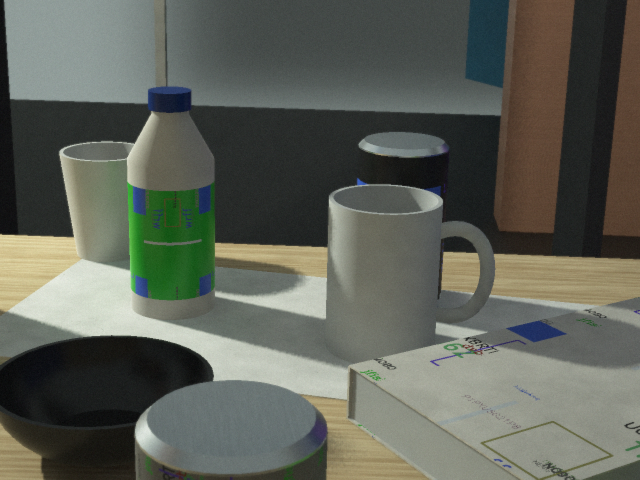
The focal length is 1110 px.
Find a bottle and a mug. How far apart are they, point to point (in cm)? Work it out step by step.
Bottle: pixel (171, 212), depth: about 76.6 cm
Mug: pixel (391, 271), depth: about 70.1 cm
Gap across the image: about 15.2 cm
Depth gap = 76.6 - 70.1 = 6.5 cm
Distance = sqrt(gap across the image^2 + depth gap^2) = sqrt(15.2^2 + 6.5^2) = 16.5 cm
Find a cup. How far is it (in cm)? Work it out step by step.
Position in the image: (98, 198)
Edges: (96, 142), (96, 261)
Size in pixels = 261 - 142 = 119 px
Actual size: about 10.3 cm
Depth = focal length * actual size / size in pixels = 1110 * 10.3 / 119 = 96.1 cm
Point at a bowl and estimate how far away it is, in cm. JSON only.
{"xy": [91, 394], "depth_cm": 65.0}
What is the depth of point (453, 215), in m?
3.607
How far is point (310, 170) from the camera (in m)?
4.137
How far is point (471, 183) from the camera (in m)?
4.009
